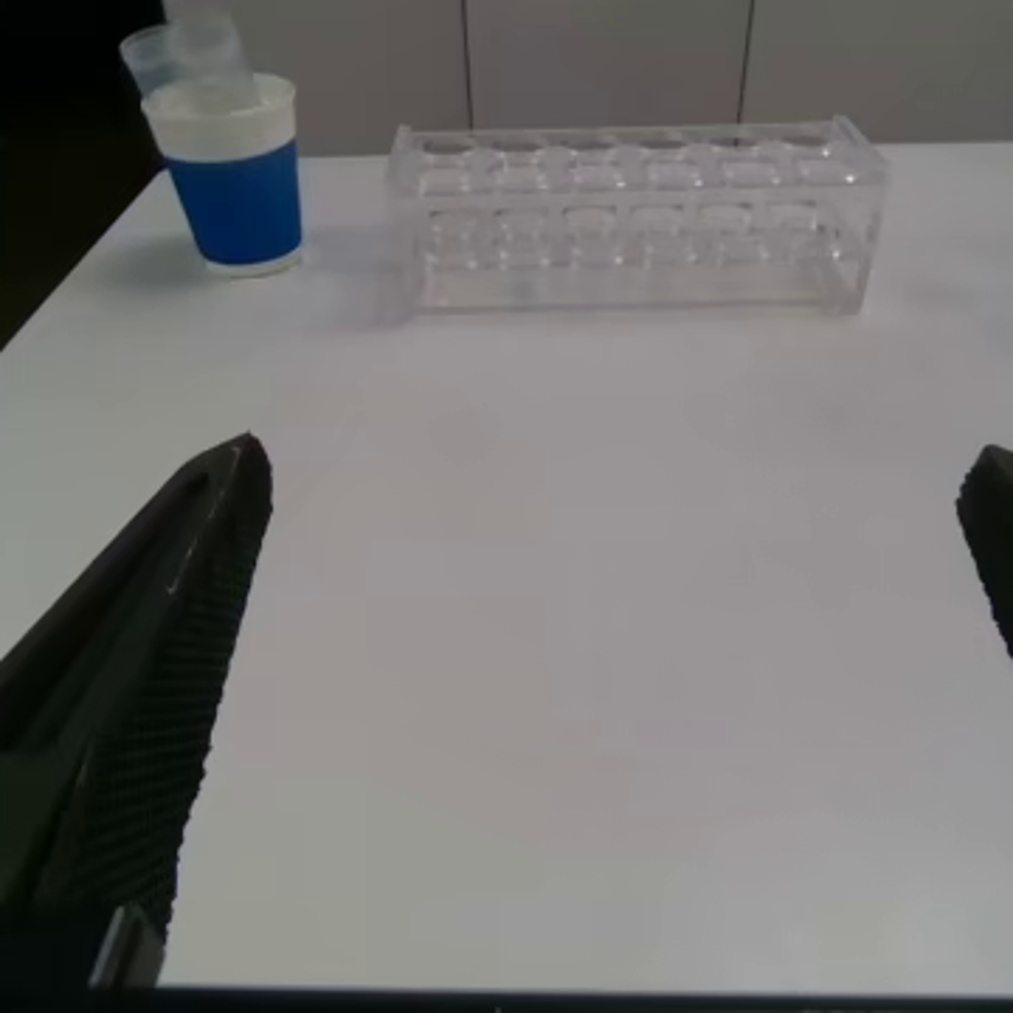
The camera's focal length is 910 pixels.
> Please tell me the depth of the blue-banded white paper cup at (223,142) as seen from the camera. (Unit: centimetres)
45.5
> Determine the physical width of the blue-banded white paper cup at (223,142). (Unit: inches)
2.4
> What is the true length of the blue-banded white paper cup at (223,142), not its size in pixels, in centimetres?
8.9
